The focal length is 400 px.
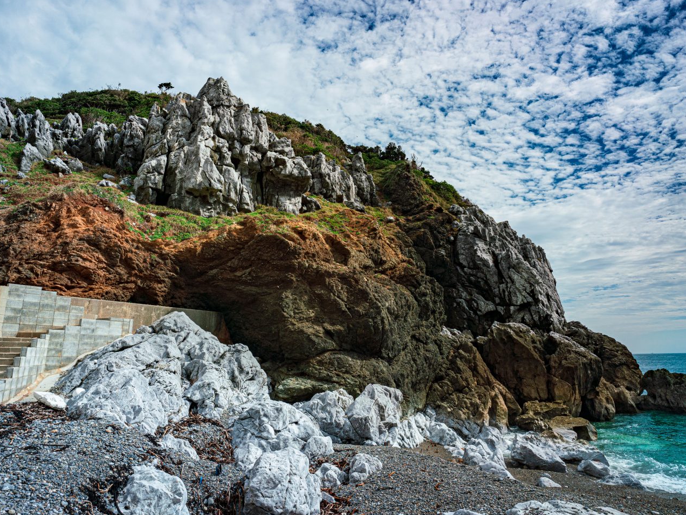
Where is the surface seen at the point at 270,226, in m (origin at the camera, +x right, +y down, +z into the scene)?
(-3.68, -1.56, 19.60)

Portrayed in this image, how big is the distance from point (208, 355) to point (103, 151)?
23.8 m

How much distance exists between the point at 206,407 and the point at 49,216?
36.3ft

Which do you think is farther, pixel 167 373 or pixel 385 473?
pixel 167 373

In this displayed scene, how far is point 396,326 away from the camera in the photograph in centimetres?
2151

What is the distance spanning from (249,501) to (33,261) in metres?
13.7

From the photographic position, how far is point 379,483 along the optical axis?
9.17 meters

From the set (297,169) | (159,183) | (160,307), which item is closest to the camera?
(160,307)

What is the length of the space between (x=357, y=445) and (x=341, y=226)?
1370 cm

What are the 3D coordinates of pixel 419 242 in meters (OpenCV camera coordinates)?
(5.37, -1.07, 28.53)

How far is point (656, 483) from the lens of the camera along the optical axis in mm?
16649

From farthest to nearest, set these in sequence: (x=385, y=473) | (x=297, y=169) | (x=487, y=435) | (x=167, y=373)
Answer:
(x=297, y=169), (x=487, y=435), (x=167, y=373), (x=385, y=473)

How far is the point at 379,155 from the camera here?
5477 cm

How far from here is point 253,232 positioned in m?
19.3

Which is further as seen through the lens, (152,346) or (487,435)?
(487,435)

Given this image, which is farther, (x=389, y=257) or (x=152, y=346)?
(x=389, y=257)

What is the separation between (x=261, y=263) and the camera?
19047 millimetres

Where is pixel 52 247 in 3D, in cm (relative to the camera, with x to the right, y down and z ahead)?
(-1156, -40, 1486)

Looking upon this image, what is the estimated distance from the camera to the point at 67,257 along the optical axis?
14910 mm

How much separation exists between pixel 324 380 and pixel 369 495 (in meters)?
9.91

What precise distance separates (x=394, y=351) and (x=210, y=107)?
69.1ft

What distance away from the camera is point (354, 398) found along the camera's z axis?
712 inches

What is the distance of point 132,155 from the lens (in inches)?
1116
